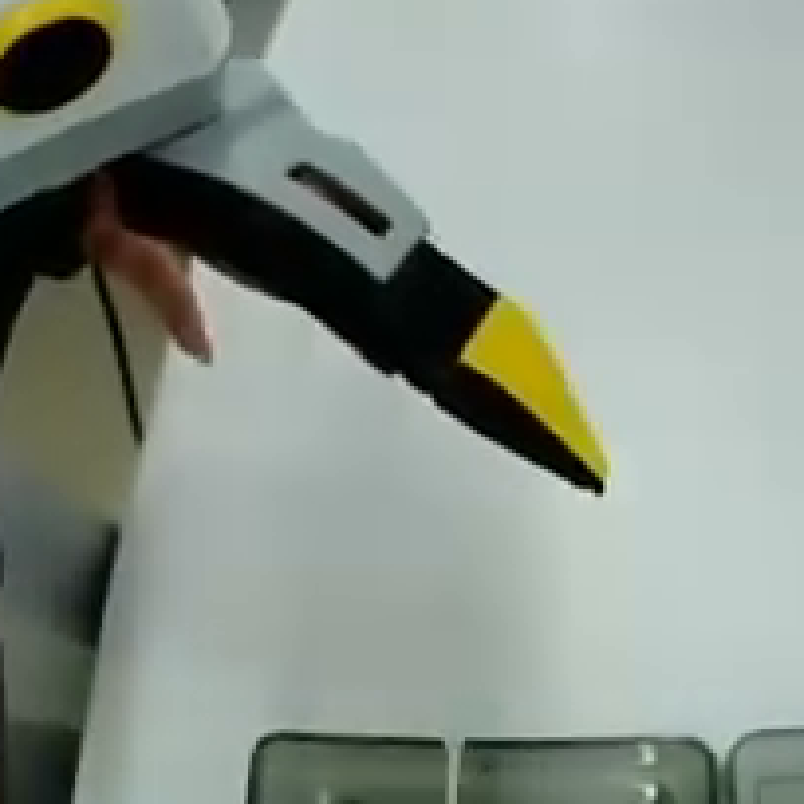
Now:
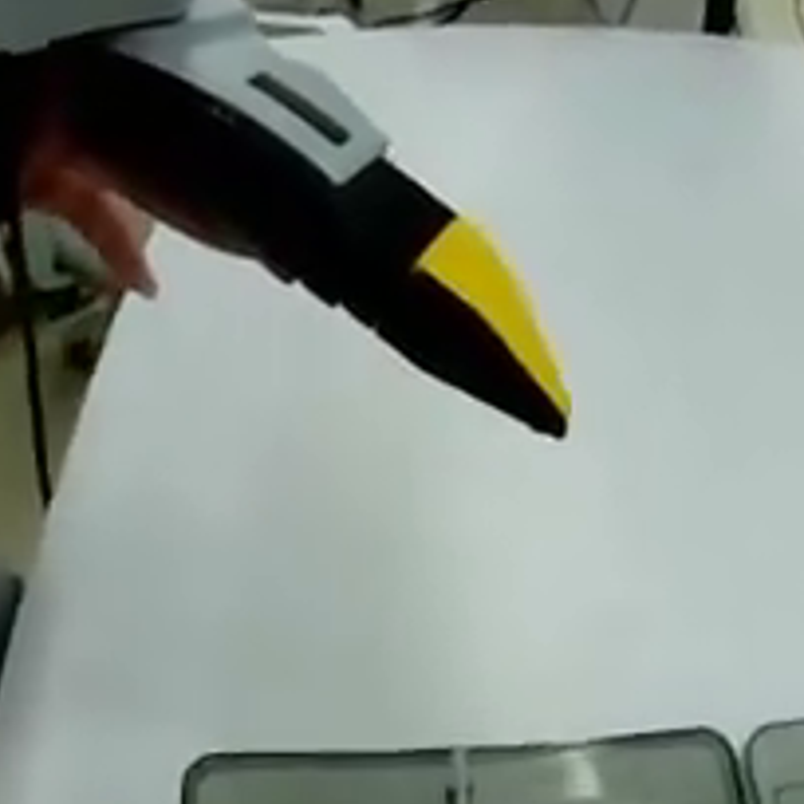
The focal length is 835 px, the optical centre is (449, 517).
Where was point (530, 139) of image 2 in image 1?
[609, 50]
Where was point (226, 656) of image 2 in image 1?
[302, 617]
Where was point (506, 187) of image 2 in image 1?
[581, 123]
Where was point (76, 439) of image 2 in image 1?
[164, 396]
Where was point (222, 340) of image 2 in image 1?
hidden
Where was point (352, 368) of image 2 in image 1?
hidden
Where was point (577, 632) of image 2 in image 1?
[613, 605]
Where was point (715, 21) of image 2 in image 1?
out of view
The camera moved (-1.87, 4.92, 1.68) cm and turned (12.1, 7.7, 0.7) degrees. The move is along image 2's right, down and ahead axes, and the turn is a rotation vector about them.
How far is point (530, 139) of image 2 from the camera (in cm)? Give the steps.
In image 1: (609, 50)
Lens distortion: too large to triangulate
Depth by eye ≈ 44.8 cm
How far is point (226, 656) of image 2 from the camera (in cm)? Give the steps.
In image 1: (302, 617)
Lens distortion: small
Corrected for the turn = (302, 617) rotated by (-12.1, -7.7, -0.7) degrees = (174, 813)
Disparity in y = 813 - 656 = 157 px
Pixels from centre = 813 - 517 = 296 px
Depth = (focal length · move down - pixels from centre · move ahead) / disparity = (835 · 4.92 - 296 · 1.68) / 157 = (4108.2 - 497.28) / 157 = 3610.92 / 157 = 23.0 cm
